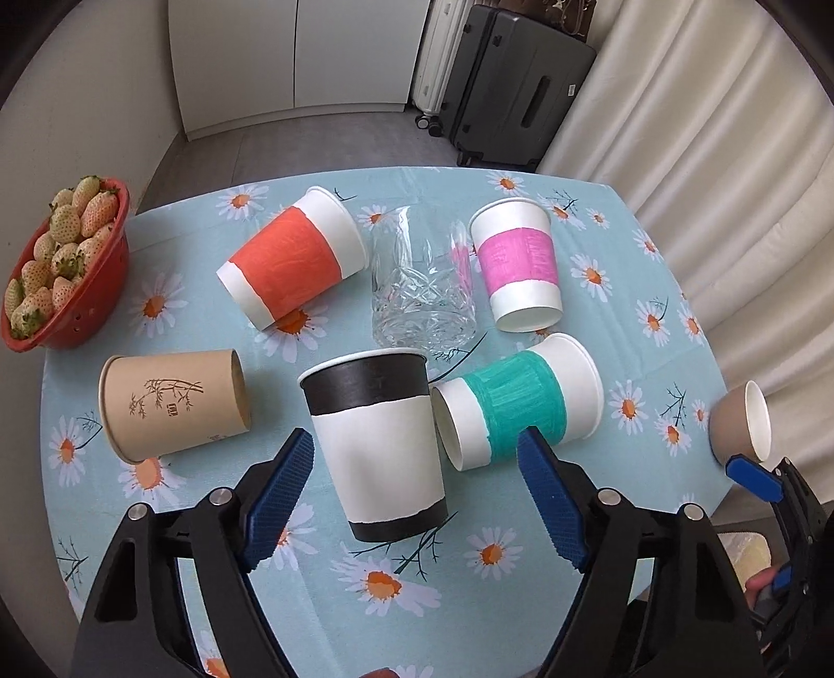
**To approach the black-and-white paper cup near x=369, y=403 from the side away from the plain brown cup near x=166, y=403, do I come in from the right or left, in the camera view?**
Right

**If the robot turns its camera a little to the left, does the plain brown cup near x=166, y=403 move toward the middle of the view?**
Yes

